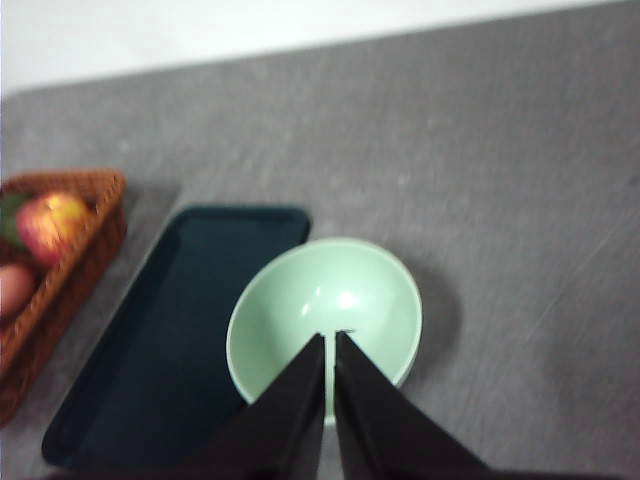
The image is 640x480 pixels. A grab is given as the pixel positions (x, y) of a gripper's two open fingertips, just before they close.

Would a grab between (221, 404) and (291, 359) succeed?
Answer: Yes

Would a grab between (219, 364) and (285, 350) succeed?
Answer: Yes

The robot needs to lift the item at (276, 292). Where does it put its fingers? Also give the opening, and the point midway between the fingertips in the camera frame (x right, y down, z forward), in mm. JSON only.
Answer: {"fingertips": [[349, 310], [364, 238]], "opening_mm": 69, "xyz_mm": [23, 27, 366]}

